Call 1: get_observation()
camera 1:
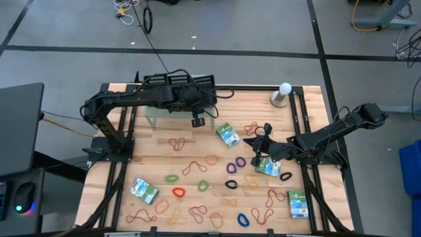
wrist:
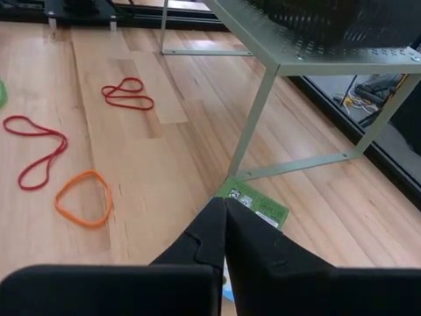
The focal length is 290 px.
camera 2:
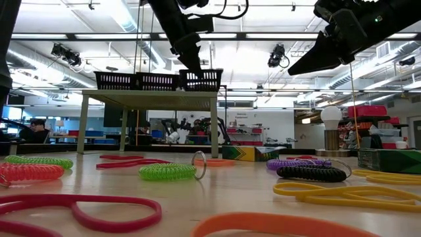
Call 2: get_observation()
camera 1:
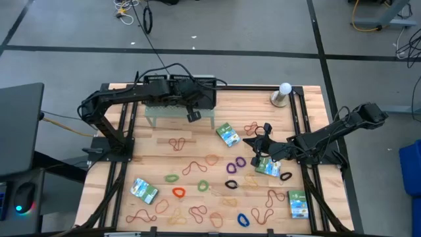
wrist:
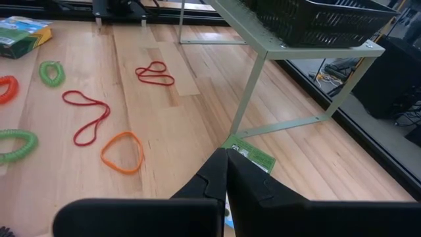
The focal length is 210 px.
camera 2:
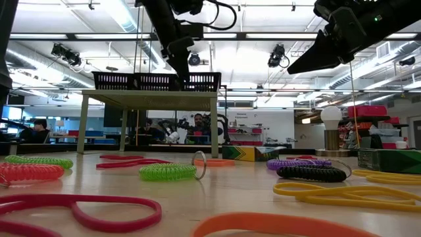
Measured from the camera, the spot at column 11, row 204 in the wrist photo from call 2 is 21.7 cm away.
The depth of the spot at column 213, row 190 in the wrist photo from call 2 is 6.4 cm.
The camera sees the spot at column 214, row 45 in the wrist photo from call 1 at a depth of 60.9 cm.
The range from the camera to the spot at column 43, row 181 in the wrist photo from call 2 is 23.8 cm.
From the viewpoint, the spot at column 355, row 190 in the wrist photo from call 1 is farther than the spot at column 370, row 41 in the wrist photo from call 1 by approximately 11.9 cm.
